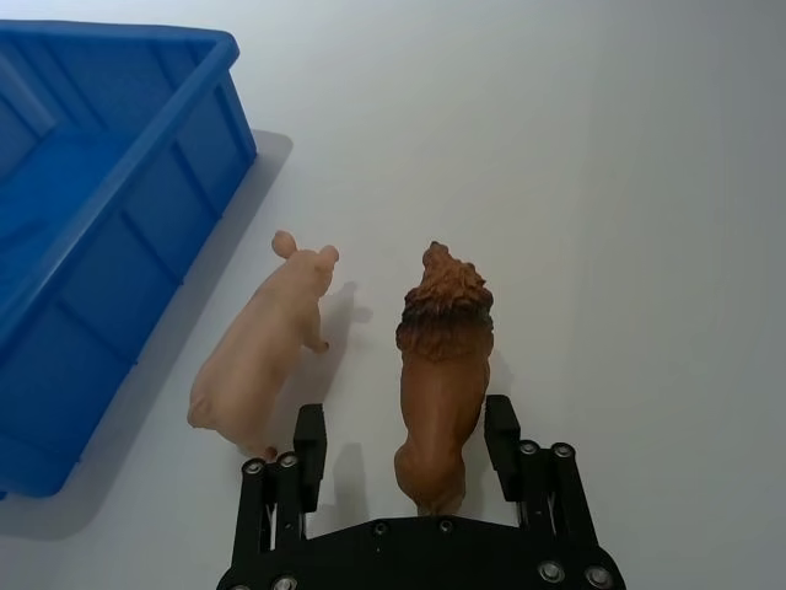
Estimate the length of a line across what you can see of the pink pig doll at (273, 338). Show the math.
True size: about 8.1 cm
Edge pixels: (225, 437), (316, 251)
Apparent size = sqrt((316 - 225)^2 + (437 - 251)^2) = 207 px
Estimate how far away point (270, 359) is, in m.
0.176
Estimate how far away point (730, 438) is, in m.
0.186
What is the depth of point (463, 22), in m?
0.375
